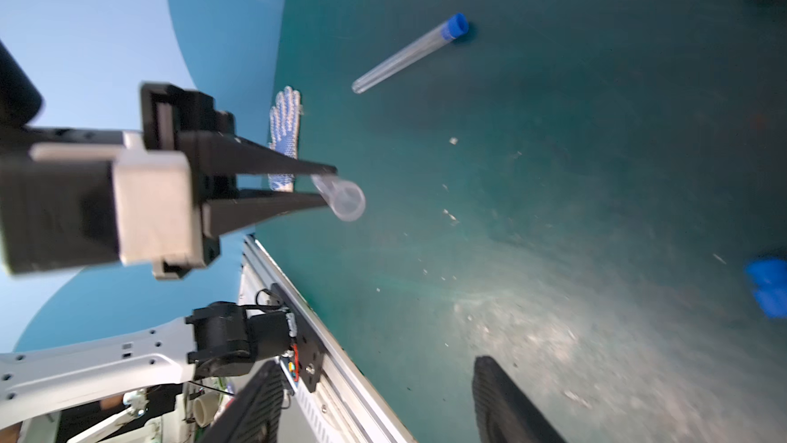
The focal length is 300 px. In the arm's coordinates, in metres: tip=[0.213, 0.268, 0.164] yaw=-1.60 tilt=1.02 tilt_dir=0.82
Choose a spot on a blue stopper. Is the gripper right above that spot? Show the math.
Blue stopper: pixel (455, 27)
Spot straight below the gripper: (560, 316)
Gap right in the image ≈ -0.057 m
Gap up in the image ≈ 0.210 m
Image right, in the arm's axes = (cos(yaw), sin(yaw)) = (cos(-1.60), sin(-1.60)) = (-0.029, -1.000)
Image up, in the arm's axes = (-sin(yaw), cos(yaw)) = (1.000, -0.029)
Move = gap right × image right + gap up × image up = -0.057 × (-0.029, -1.000) + 0.210 × (1.000, -0.029) = (0.212, 0.051) m
Goal = tip + move = (0.213, 0.268) + (0.212, 0.051) = (0.425, 0.319) m
Distance to move = √(0.212² + 0.051²) = 0.218 m
Lined up (within 0.02 m)? 0.218 ≥ 0.02, so no
